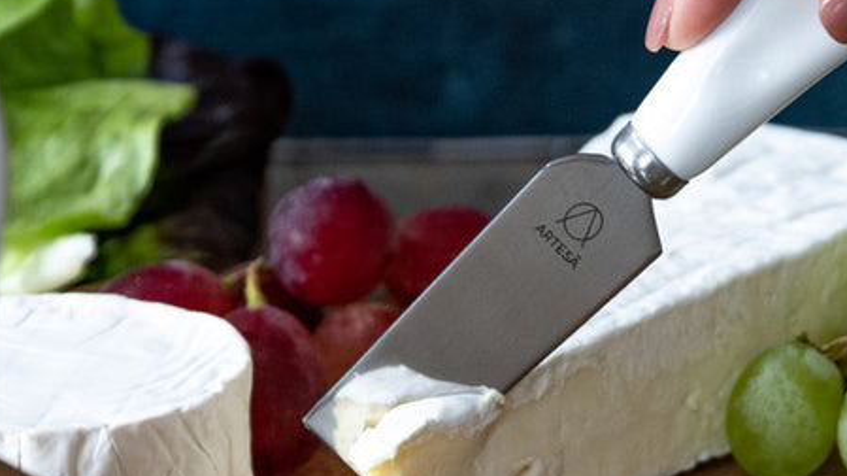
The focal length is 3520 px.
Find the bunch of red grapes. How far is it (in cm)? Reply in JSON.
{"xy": [312, 299], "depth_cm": 79.4}
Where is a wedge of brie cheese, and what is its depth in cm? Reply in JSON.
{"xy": [631, 363], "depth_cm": 70.7}
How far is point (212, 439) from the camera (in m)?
0.670
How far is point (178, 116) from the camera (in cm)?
89.0
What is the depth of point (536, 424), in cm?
68.8
